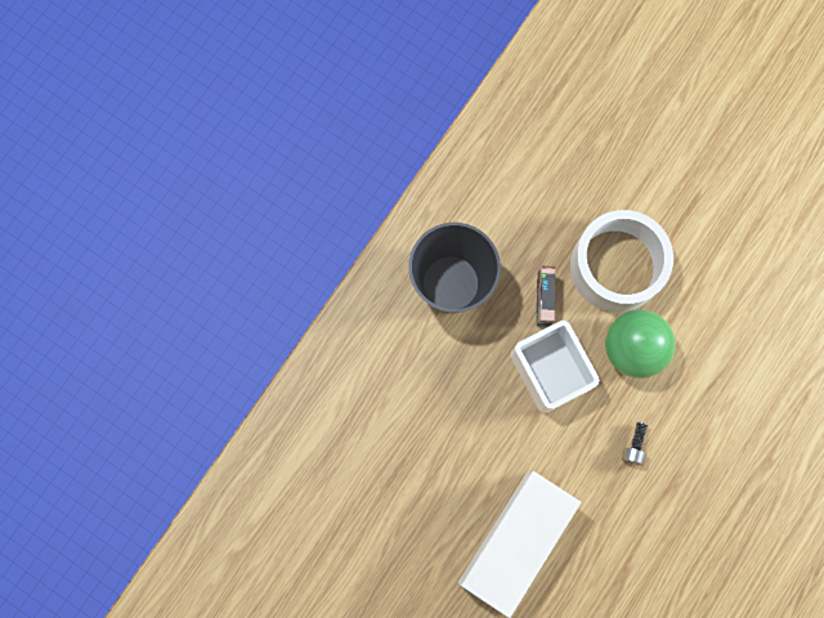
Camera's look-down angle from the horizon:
80°
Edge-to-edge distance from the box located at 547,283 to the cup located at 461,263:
2.0 inches
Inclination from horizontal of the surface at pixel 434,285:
0°
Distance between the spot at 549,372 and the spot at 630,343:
3.7 inches
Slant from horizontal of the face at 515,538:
0°
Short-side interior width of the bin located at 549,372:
1.9 inches
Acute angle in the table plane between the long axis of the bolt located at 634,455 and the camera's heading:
12°
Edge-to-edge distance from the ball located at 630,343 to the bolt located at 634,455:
1.7 inches
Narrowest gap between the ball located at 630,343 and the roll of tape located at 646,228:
0.2 inches
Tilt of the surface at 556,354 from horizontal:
0°
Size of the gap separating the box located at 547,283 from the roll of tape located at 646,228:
0.8 inches
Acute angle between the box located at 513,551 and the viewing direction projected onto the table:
29°
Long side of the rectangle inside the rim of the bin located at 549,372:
2.4 inches
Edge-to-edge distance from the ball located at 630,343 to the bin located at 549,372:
0.8 inches
